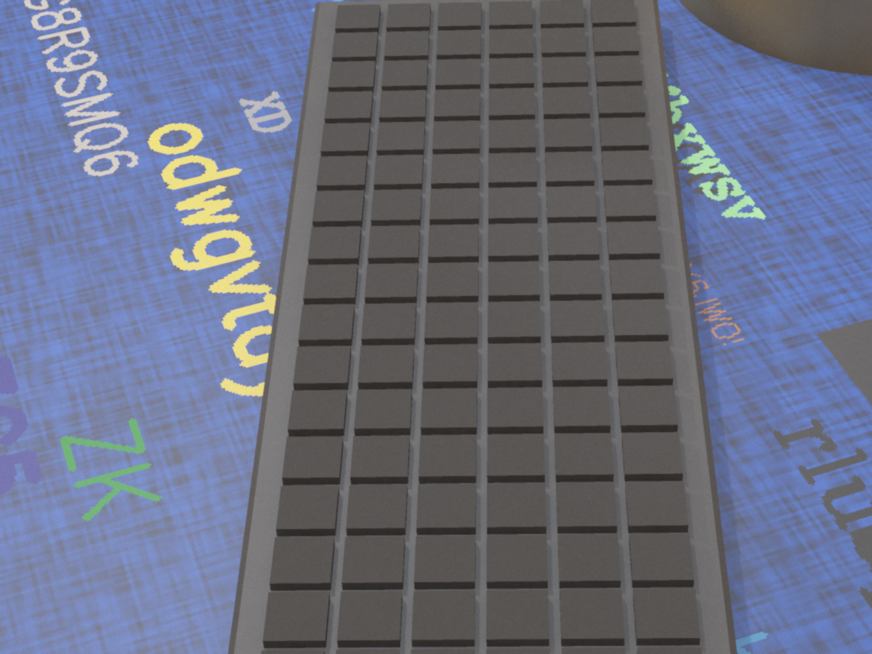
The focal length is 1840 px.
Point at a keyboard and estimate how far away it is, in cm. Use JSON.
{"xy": [484, 348], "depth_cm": 55.3}
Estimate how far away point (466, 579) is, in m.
0.482
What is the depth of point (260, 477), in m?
0.517
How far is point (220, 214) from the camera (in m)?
0.630
